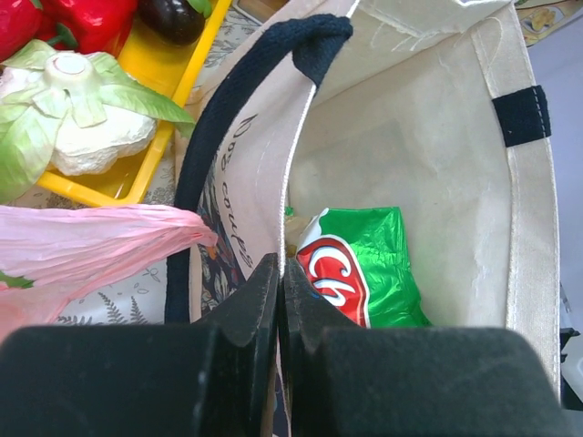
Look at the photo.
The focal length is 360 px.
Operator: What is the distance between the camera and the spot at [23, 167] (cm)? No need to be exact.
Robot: 24 cm
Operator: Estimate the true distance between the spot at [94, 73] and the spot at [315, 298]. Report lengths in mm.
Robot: 260 mm
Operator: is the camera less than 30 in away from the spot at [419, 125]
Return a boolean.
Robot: true
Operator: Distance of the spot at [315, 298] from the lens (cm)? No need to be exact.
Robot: 10 cm
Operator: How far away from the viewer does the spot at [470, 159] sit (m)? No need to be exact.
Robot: 0.26 m
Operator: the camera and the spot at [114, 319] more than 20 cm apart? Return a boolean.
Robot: true
